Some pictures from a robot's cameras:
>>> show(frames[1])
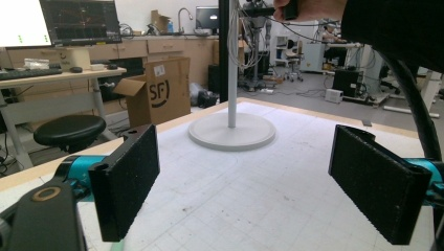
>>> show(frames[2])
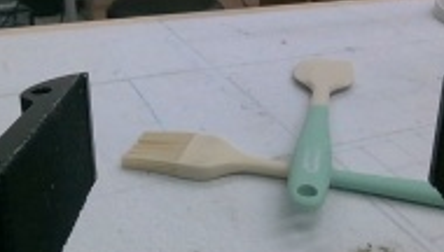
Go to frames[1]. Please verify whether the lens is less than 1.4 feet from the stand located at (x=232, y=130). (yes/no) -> No.
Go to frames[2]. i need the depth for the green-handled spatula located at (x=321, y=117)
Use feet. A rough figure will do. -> 1
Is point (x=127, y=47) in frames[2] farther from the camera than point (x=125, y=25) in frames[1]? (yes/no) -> No.
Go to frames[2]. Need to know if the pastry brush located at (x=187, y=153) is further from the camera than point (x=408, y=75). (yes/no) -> No.
